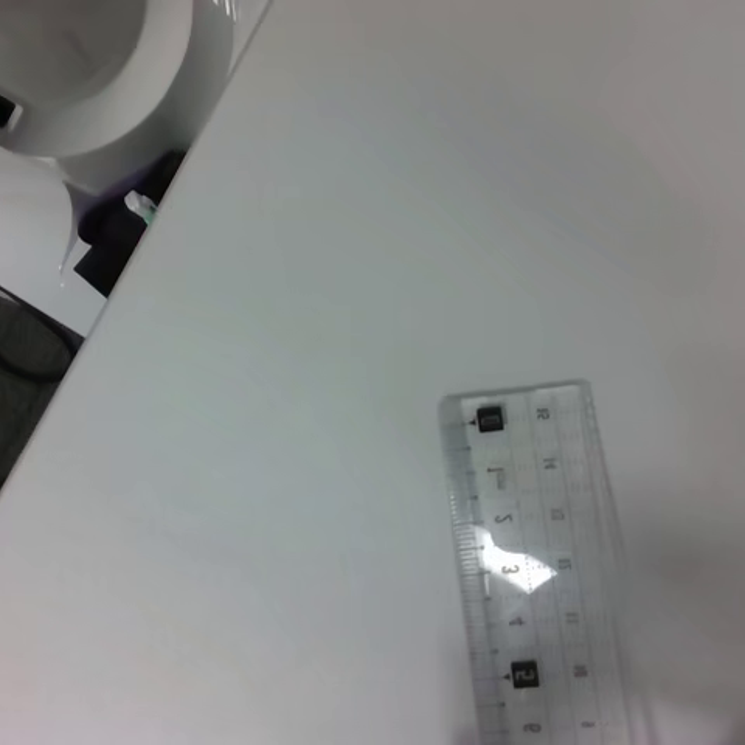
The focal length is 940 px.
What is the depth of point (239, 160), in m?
0.20
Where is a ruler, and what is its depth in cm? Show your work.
Location: (533, 511)
Edges: (461, 580), (617, 560)
Span in the image = sqrt((617 - 461)^2 + (580 - 560)^2) = 157 px
True span: about 3.1 cm
Distance = focal length * true span / span in the image = 940 * 3.1 / 157 = 18.6 cm
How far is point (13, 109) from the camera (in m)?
0.59
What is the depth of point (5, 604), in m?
0.21
